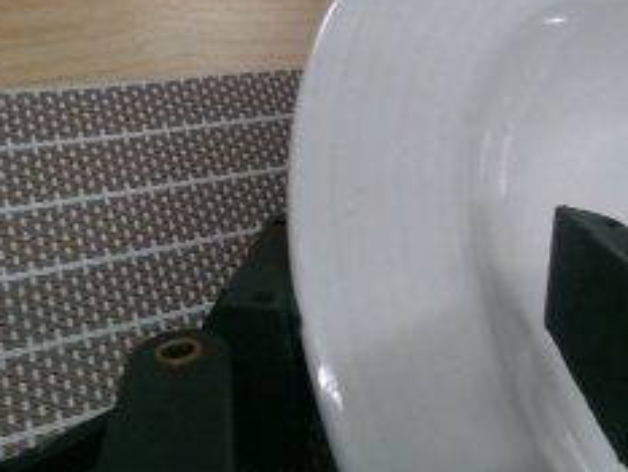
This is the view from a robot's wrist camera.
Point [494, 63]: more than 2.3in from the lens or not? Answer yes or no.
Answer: Yes.
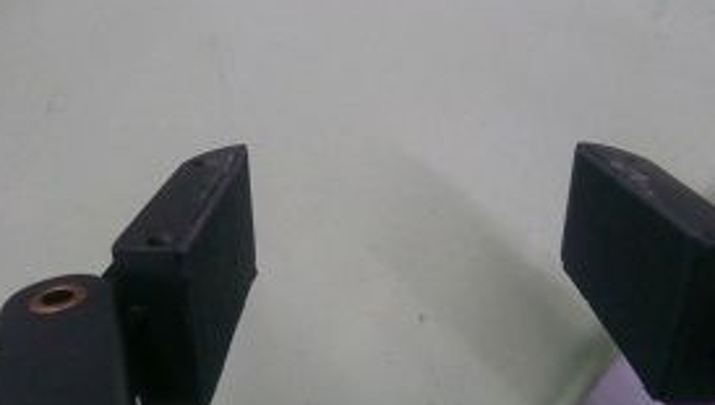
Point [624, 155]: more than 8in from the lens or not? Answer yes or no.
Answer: No.
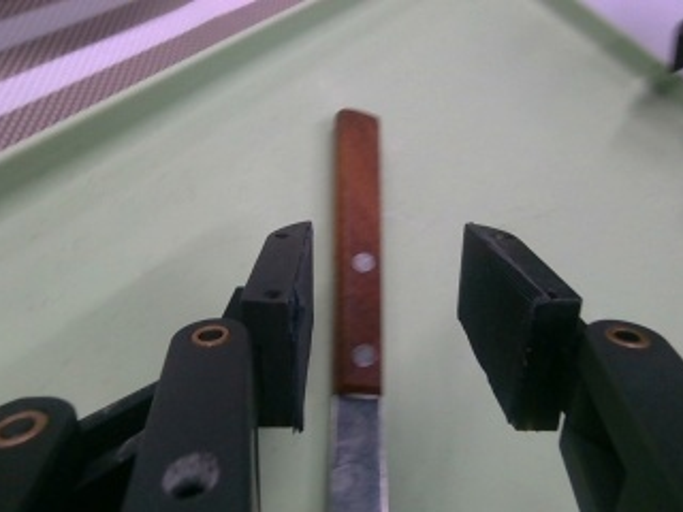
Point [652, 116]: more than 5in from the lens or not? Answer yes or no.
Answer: Yes.
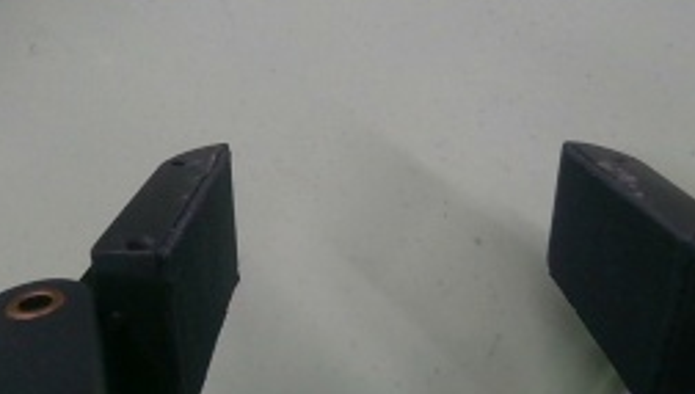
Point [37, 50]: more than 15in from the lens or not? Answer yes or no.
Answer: No.
